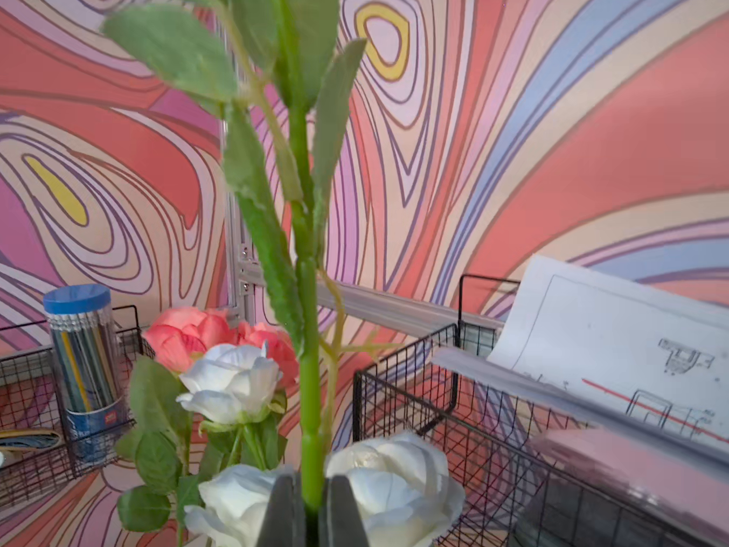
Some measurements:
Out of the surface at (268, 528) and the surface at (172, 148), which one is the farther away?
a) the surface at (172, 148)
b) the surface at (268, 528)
a) the surface at (172, 148)
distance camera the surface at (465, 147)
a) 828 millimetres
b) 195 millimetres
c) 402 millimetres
c) 402 millimetres
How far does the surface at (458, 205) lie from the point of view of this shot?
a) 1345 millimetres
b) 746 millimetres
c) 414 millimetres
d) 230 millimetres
c) 414 millimetres
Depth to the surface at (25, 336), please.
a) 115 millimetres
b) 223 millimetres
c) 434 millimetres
c) 434 millimetres
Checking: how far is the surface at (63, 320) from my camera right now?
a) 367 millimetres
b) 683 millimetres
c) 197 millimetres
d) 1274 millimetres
a) 367 millimetres
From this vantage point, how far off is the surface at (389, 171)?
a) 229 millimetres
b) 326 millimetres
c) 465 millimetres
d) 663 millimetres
c) 465 millimetres
